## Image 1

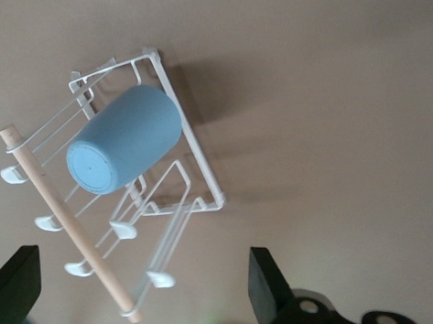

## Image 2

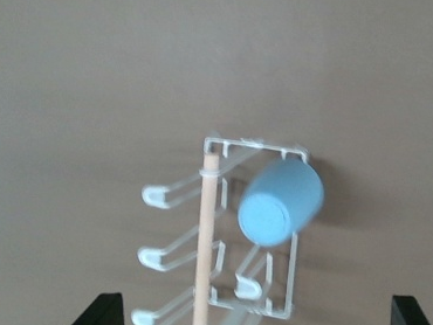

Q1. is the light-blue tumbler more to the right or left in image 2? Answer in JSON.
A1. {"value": "right"}

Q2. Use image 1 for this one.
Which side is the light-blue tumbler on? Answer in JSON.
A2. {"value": "left"}

